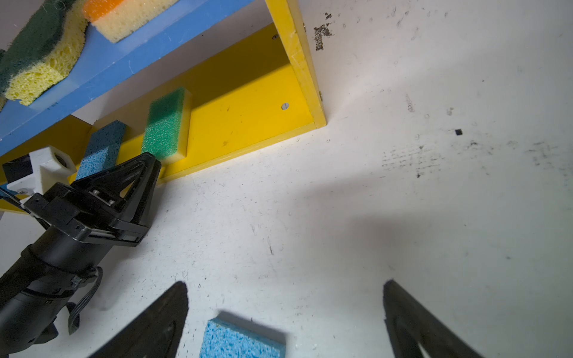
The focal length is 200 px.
Query: Cropping away the lower part of the picture bit by bit, which of the bright green sponge at pixel (166, 136) or the orange sponge at pixel (116, 16) is the last to remain?
Result: the orange sponge
Query: If a person described the orange sponge at pixel (116, 16) as being to the left of the blue sponge at pixel (227, 341) here, did they get it right?
Result: yes
Query: Facing the camera, which way do I nudge the orange sponge at pixel (116, 16) so it gets nearer the blue sponge at pixel (227, 341), my left or right?
Result: left
Query: If the robot collected items in top-down order as shown in the photo, which of the orange sponge at pixel (116, 16) or the bright green sponge at pixel (166, 136) would be collected later?
Result: the bright green sponge
